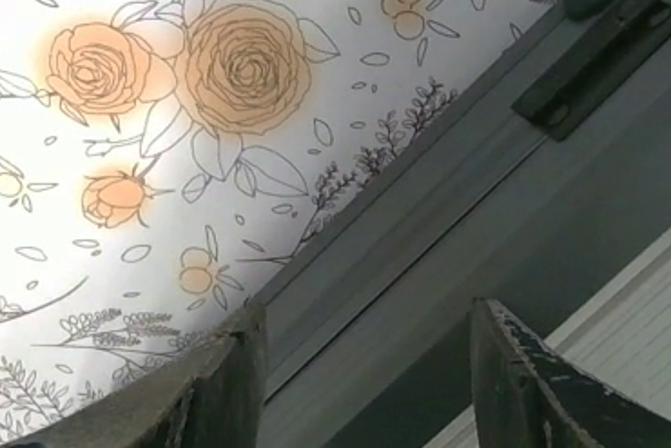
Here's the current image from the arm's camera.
(1) hand lined up w/ the black latch near (x=637, y=26) to within 3.7 centimetres? Write 1 for yes and 0 for no.
Solution: 0
(2) By how much should the gripper move forward to bring its tips level with the black latch near (x=637, y=26)?
Solution: about 6.7 centimetres
